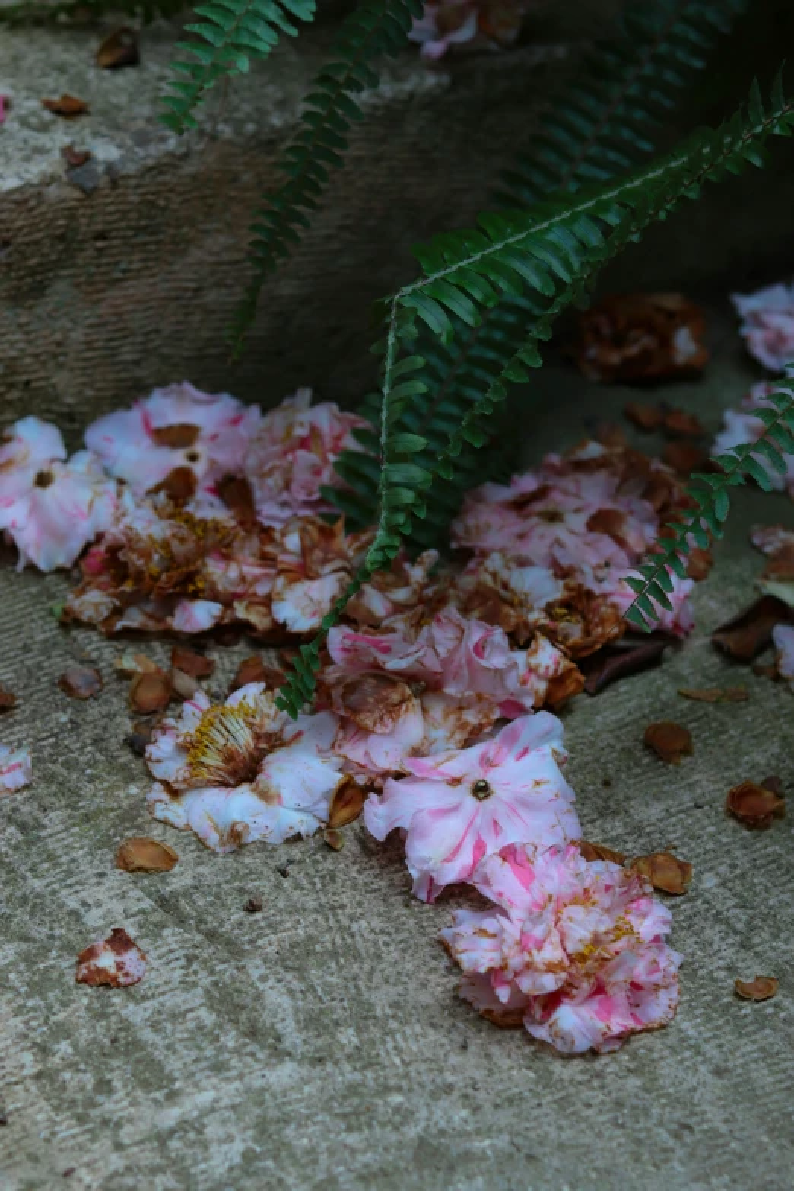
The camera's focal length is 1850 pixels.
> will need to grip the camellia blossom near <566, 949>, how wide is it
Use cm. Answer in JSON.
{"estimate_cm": 7.6}
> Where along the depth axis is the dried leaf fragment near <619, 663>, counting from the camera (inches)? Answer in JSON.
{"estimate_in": 28.2}
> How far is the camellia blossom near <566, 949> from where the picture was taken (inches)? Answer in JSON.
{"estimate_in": 23.1}
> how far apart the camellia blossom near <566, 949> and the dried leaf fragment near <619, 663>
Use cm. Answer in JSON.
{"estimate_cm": 15.9}
